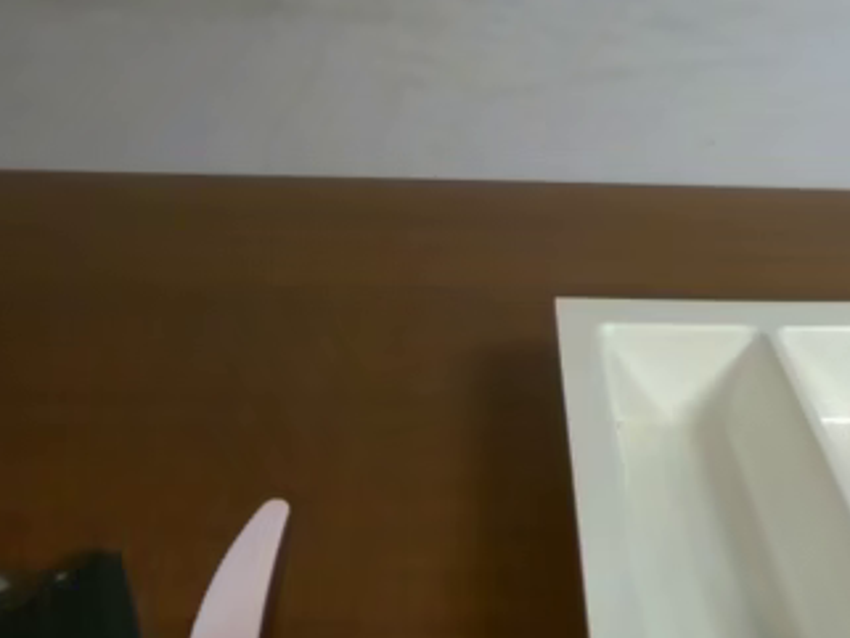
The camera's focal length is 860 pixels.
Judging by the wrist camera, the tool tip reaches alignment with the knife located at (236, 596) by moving down.
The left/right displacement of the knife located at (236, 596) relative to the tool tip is 10.5 cm left.
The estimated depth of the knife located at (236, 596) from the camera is 29.0 cm.
